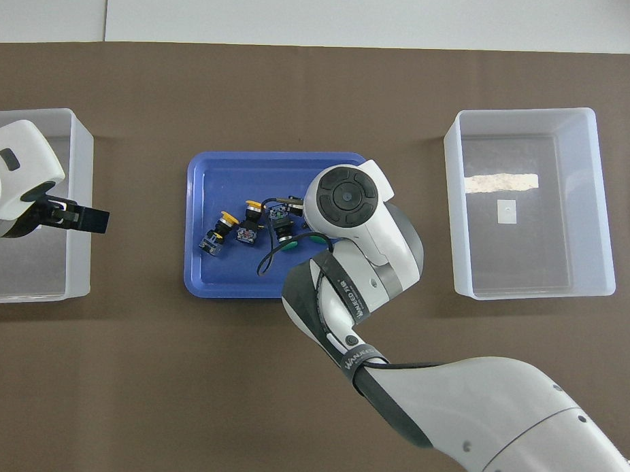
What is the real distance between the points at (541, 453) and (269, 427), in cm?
55.7
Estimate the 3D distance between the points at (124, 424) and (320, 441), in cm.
35.0
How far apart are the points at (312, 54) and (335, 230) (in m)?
0.530
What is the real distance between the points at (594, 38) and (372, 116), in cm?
48.0
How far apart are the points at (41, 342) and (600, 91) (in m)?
1.170
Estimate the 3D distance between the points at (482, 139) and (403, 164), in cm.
16.1
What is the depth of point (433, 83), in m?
0.925
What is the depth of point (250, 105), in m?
0.916
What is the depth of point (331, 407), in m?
0.842
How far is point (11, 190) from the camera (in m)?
0.423
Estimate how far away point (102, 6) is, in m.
0.940
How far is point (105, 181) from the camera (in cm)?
88.5
